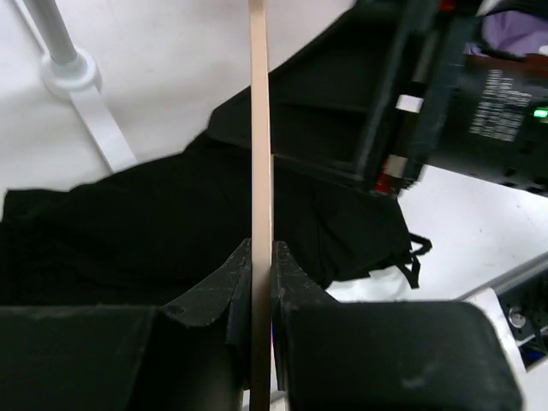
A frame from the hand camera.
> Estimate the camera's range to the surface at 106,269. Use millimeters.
302mm
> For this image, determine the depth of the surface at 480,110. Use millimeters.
152mm
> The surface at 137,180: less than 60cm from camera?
yes
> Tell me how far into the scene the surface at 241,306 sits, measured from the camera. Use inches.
3.1in
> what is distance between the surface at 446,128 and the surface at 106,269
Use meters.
0.290m
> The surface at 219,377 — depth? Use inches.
2.4in
